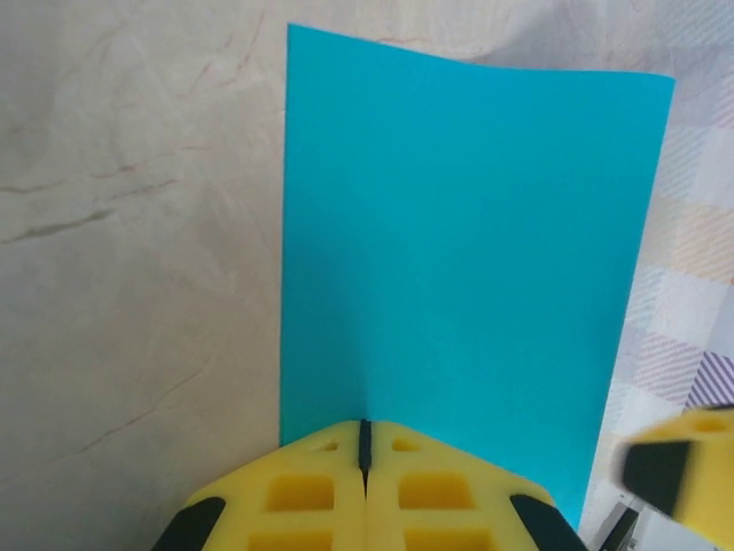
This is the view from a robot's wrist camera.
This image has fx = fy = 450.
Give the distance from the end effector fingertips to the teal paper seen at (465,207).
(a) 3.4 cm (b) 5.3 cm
(b) 5.3 cm
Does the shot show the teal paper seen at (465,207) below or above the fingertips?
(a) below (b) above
(b) above
